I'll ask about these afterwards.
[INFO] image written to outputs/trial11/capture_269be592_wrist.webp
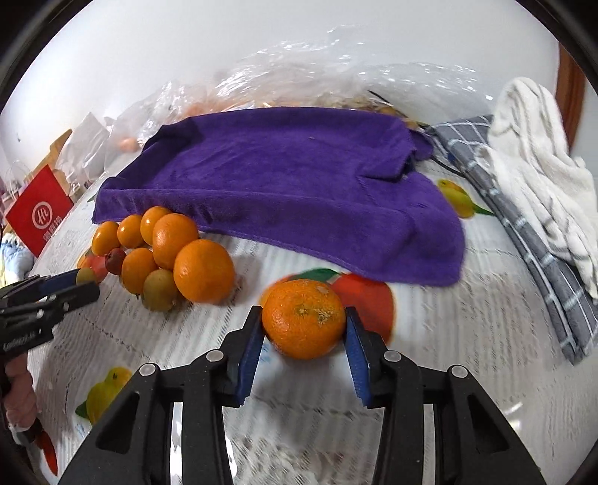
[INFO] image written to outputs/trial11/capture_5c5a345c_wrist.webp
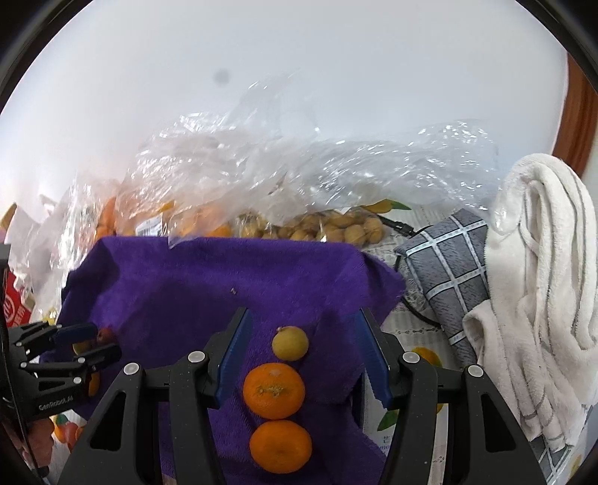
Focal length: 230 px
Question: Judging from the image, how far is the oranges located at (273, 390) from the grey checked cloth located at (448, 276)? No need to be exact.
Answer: 161mm

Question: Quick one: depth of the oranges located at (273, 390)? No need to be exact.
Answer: 122mm

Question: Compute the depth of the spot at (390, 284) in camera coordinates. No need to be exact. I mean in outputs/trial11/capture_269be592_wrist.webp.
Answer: 138mm

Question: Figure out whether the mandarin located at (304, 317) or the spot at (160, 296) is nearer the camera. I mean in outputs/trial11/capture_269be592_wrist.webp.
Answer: the mandarin located at (304, 317)

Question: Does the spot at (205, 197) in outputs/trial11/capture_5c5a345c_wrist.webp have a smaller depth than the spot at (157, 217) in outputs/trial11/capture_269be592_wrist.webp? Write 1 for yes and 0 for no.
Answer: 0

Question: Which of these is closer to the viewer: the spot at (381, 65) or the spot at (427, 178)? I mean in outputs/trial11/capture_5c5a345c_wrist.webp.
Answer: the spot at (427, 178)

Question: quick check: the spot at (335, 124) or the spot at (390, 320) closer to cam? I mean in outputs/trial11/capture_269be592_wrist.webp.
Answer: the spot at (390, 320)

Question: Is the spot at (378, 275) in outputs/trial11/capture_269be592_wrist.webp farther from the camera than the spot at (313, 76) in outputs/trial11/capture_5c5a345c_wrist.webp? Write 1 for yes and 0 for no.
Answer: 0

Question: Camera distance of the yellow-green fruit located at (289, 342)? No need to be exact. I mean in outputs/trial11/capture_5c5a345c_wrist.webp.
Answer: 151mm

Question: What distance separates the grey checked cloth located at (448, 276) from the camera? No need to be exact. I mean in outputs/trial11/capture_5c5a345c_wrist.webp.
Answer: 167mm

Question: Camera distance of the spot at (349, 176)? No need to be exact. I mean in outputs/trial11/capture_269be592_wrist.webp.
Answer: 203mm

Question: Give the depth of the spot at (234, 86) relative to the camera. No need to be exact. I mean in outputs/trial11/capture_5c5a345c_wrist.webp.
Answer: 206mm

